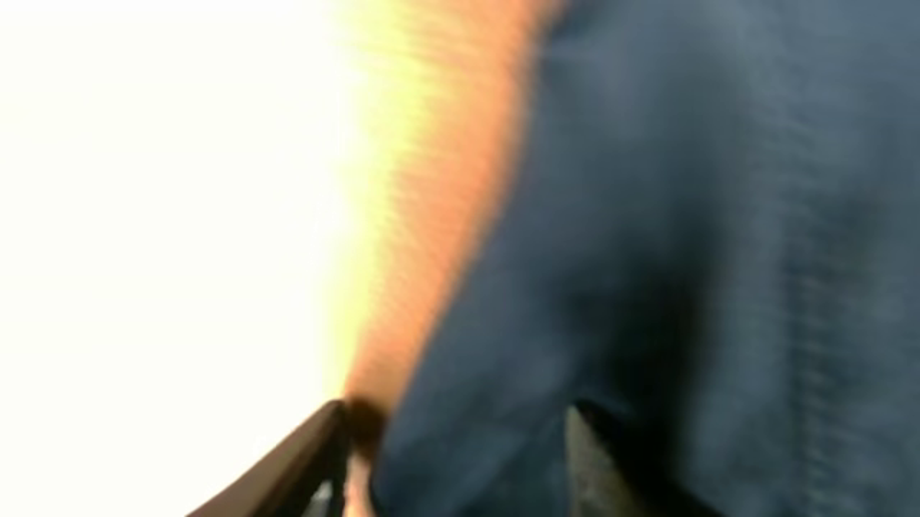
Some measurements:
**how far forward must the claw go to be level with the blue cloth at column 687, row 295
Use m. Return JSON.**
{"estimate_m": 0.018}

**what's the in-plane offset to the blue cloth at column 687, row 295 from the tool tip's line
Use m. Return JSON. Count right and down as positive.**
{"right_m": 0.051, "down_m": -0.020}

